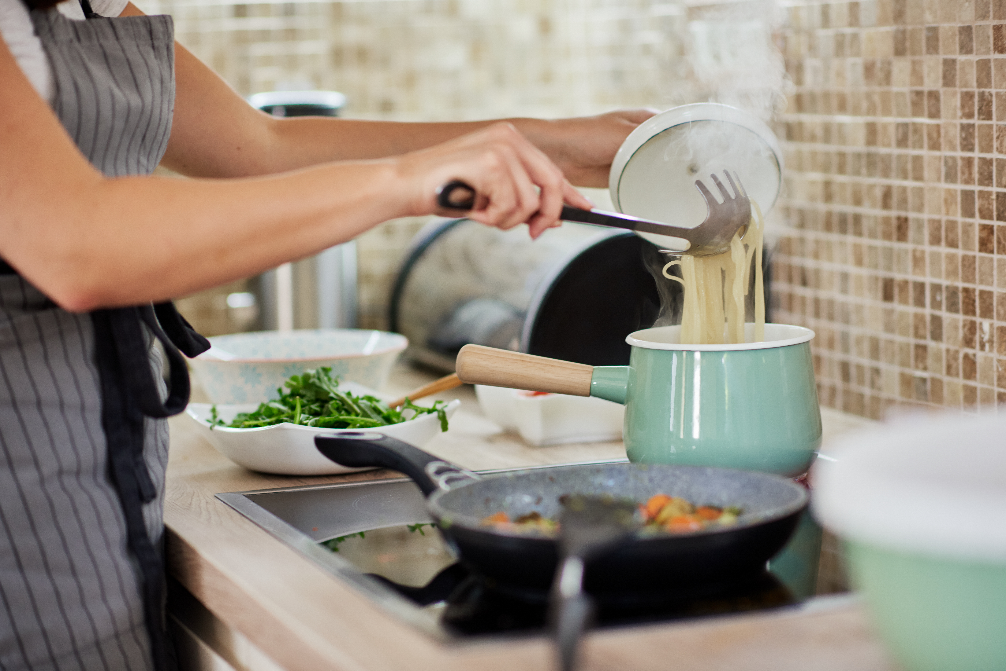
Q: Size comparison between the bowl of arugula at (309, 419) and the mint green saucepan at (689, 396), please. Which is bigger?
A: The mint green saucepan
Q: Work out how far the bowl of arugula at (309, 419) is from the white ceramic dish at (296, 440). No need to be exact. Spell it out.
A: Eight centimetres
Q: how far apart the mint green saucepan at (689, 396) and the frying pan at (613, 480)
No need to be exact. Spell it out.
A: Fifteen centimetres
